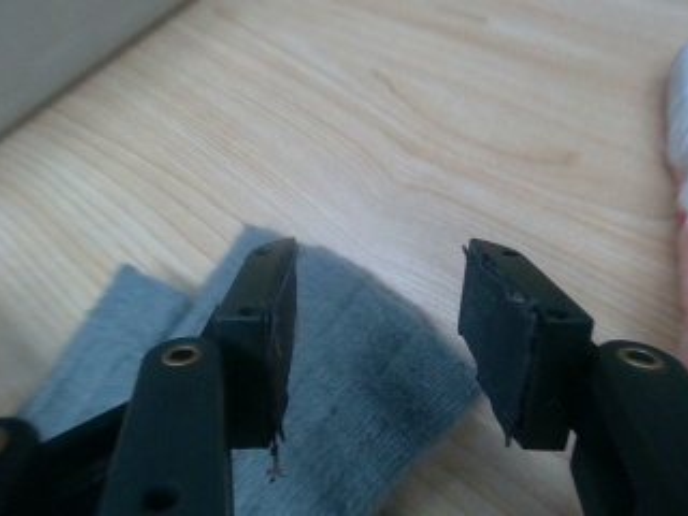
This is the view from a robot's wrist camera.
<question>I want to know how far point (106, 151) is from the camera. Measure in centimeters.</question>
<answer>~22.0 centimeters</answer>
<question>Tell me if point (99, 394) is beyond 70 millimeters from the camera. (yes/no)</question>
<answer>yes</answer>
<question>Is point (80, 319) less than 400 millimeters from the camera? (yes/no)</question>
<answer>yes</answer>
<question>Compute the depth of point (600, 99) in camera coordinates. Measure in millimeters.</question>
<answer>~193 millimeters</answer>
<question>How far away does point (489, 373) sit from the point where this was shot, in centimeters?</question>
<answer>~8.8 centimeters</answer>
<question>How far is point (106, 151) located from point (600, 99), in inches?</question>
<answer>~8.7 inches</answer>
